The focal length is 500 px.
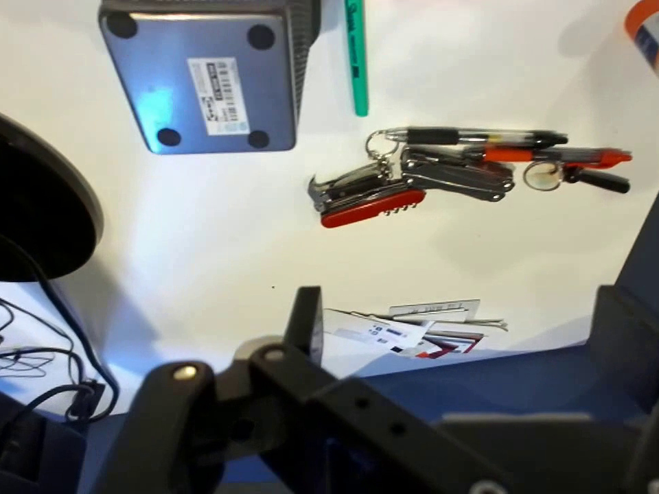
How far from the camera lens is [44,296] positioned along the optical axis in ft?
1.708

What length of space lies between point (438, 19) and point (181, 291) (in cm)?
36.0

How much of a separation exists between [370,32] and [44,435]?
0.447m

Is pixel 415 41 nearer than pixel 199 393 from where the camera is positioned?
No

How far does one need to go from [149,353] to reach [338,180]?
0.370 m

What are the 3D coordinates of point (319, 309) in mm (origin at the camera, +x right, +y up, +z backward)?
(-3, -18, -146)

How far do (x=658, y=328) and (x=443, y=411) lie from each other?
0.570 m

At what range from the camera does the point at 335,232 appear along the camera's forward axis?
1.501 feet

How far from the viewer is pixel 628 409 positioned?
0.609 metres

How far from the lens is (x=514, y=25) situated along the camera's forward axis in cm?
30.4

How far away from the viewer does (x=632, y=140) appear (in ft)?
1.250

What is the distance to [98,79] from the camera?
1.082 feet

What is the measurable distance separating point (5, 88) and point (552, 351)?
0.660m

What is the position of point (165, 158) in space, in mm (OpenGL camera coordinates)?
(-121, 66, -384)

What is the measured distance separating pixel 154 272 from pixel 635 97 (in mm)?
435

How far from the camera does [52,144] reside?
1.215 ft

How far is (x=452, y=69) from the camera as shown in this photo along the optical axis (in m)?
0.328

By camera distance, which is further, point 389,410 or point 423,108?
point 423,108

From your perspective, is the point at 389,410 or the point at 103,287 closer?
the point at 389,410

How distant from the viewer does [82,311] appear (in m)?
0.548

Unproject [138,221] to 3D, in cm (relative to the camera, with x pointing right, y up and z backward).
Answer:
(-16.1, 2.1, -43.9)

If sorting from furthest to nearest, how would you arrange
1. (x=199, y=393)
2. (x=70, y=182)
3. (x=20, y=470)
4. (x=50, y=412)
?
1. (x=50, y=412)
2. (x=20, y=470)
3. (x=70, y=182)
4. (x=199, y=393)

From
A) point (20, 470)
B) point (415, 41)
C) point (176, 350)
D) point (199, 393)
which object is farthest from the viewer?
point (176, 350)
